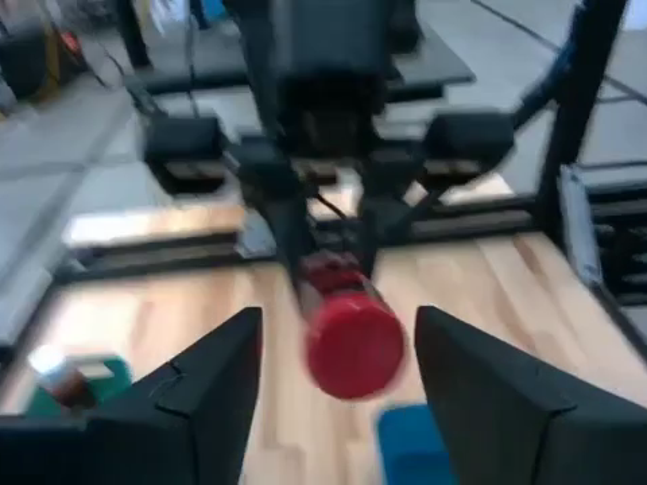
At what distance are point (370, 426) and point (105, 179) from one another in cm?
285.5

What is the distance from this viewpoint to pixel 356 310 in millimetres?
133

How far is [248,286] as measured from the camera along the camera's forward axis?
612 mm

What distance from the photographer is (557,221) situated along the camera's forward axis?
62.6cm

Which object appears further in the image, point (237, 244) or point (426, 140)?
point (237, 244)

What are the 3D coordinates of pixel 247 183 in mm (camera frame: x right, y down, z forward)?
(-39, -30, 222)

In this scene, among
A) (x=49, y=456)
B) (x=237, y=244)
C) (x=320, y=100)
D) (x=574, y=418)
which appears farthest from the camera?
(x=237, y=244)

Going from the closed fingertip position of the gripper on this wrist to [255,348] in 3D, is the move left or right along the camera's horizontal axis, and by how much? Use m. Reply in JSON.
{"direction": "left", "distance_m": 0.019}

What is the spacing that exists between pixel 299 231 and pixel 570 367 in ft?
1.304

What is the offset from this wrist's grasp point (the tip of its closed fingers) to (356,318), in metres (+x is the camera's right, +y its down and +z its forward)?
(0.005, 0.003, 0.023)

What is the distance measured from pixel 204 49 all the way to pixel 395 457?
97.7cm

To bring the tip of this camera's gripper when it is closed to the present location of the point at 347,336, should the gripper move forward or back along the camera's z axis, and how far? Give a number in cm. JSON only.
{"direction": "forward", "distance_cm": 2.4}

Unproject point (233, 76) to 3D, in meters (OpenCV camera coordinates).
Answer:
(-0.196, -0.363, 0.944)

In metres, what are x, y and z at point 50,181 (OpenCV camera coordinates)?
(-1.857, -0.418, 2.865)

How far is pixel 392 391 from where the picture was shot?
18.36 inches

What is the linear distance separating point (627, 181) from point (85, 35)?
5867mm

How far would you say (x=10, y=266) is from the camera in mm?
2178

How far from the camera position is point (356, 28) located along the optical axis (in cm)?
17.8

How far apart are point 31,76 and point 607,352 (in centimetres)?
489.2

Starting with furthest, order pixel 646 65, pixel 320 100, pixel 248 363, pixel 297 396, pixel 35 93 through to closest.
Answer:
pixel 35 93 → pixel 646 65 → pixel 297 396 → pixel 320 100 → pixel 248 363

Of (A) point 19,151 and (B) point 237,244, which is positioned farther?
(A) point 19,151

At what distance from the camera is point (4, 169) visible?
3.084 metres

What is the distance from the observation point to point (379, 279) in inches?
23.61

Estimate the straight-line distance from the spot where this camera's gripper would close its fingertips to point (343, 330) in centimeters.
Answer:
2.5

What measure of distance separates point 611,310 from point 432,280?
8.11 inches

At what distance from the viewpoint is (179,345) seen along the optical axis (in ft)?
1.768

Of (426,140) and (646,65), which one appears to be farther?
(646,65)
